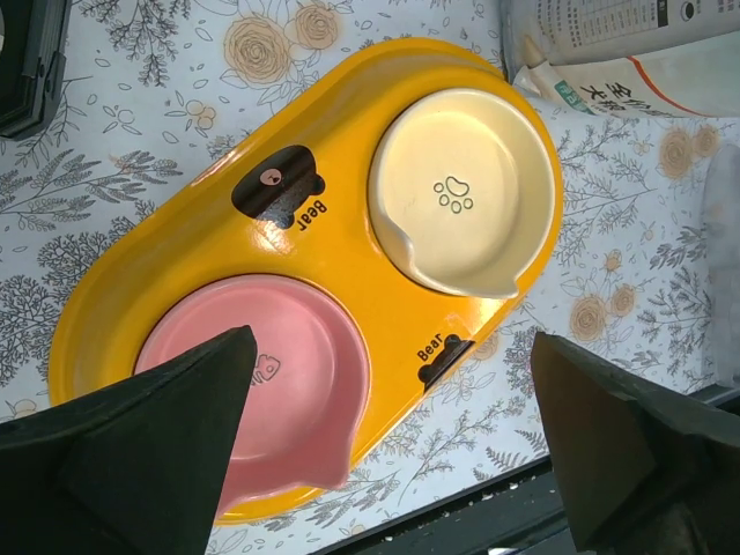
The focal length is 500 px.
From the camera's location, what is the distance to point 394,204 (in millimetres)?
315

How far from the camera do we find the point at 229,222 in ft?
0.888

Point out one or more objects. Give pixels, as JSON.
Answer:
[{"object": "clear plastic scoop", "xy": [733, 232]}]

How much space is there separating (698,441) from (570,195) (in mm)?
360

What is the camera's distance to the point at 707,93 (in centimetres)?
25.7

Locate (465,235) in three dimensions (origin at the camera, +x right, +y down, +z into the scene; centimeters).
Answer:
(6.5, -2.9, 33.6)

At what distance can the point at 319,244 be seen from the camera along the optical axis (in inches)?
11.23

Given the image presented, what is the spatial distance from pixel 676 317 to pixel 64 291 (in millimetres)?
493

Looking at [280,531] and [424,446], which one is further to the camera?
[424,446]

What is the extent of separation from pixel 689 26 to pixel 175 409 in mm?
276

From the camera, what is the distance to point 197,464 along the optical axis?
113 millimetres

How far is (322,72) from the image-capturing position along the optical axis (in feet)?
1.044

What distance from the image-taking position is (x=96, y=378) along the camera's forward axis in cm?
25.9

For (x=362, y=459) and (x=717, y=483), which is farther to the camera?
(x=362, y=459)

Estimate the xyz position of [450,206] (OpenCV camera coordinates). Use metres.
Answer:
(0.054, -0.048, 0.331)

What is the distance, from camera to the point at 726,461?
0.198 ft

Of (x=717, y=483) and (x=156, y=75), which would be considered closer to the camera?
(x=717, y=483)

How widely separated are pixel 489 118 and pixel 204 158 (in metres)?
0.180
